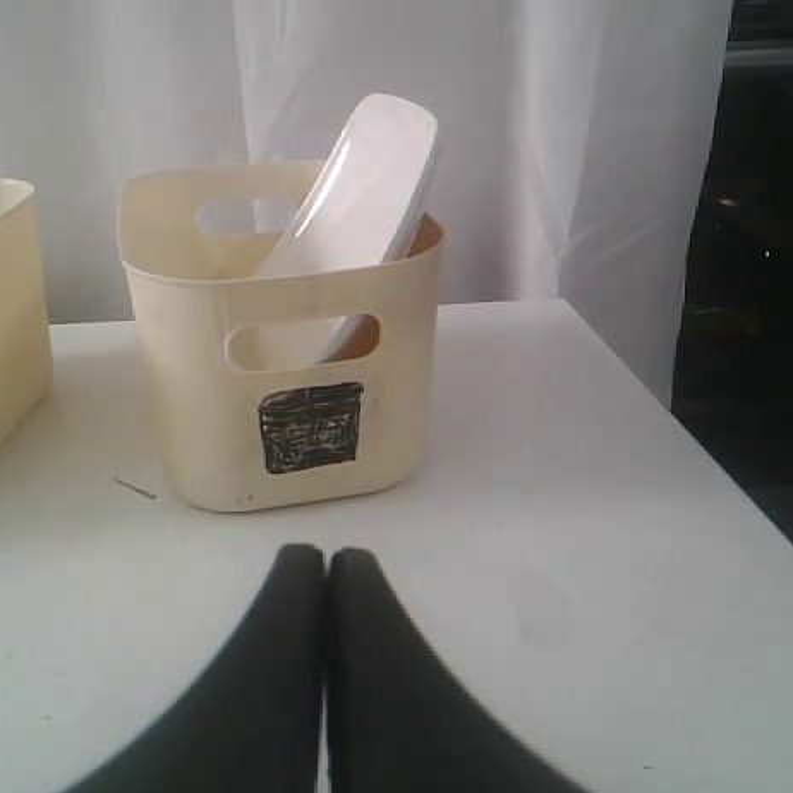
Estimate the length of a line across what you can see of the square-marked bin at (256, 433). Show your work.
Real span ≈ 15.1 cm
Edge pixels: (143, 346), (435, 321)
Apparent span = √((435 - 143)² + (346 - 321)²) = 293 px
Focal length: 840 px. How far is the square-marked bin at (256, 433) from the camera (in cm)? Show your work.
Depth = focal length × real span / apparent span = 840 × 15.1 / 293 = 43.3 cm
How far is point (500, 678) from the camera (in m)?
0.353
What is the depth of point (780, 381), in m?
1.763
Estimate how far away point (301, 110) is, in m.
0.716
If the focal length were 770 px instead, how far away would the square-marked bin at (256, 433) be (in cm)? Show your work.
Depth = focal length × real span / apparent span = 770 × 15.1 / 293 = 39.7 cm
